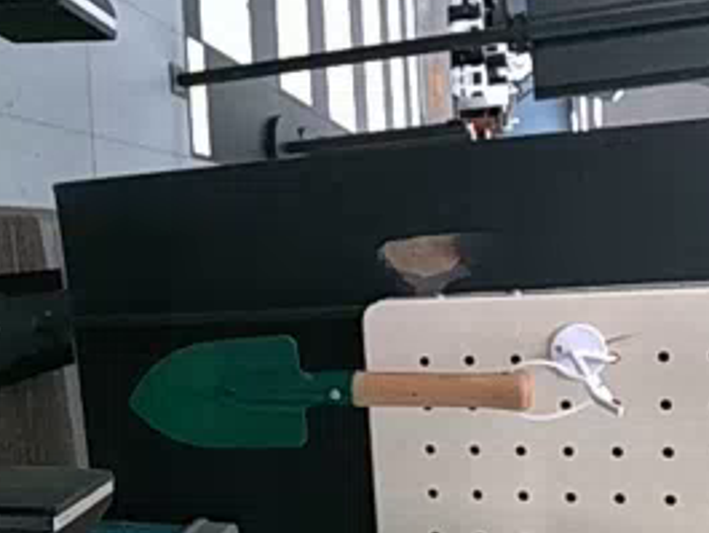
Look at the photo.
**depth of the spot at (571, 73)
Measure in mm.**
About 1827 millimeters.

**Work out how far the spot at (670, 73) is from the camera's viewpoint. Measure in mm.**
About 1690 millimeters.

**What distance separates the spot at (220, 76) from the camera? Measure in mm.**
About 1995 millimeters.

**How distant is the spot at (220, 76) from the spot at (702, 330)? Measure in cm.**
About 192.0 centimeters.

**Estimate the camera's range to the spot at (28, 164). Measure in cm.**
About 142.5 centimeters.

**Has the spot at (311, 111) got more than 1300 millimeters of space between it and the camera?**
Yes.

